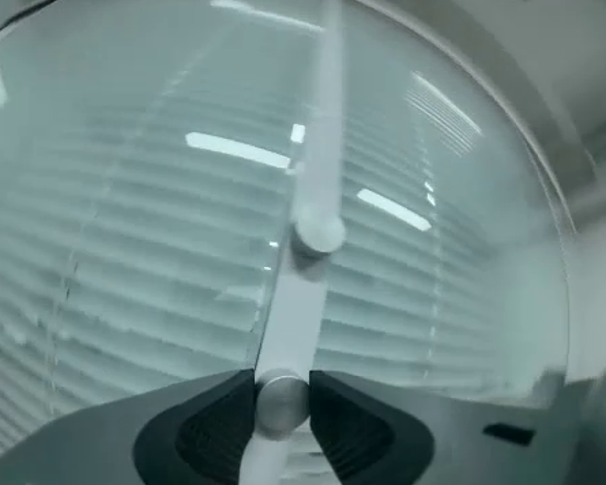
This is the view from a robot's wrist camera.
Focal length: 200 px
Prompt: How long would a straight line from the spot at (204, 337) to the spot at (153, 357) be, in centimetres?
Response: 4.5 cm

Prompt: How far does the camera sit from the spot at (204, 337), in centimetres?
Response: Estimated at 13.0 cm.

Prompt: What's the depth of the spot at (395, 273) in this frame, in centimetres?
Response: Estimated at 19.3 cm.

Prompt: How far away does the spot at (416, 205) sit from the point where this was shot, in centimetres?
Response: Estimated at 20.9 cm.

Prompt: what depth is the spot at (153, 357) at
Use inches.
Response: The camera is 4.5 in from the spot at (153, 357).

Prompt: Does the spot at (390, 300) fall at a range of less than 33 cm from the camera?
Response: Yes

